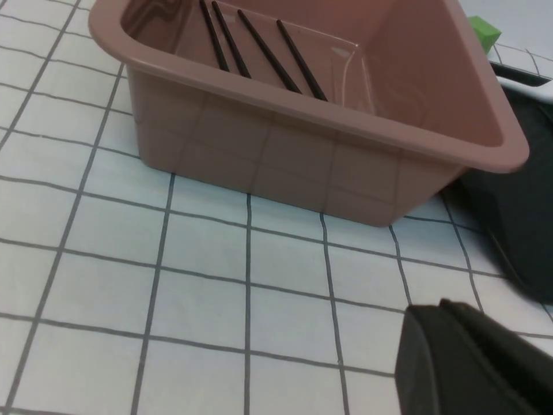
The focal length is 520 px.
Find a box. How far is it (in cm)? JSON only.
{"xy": [301, 150], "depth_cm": 26.8}
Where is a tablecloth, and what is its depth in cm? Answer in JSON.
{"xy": [37, 230], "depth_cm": 25.5}
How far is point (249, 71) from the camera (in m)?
0.409
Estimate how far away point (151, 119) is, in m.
0.264
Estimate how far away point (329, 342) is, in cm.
25.8
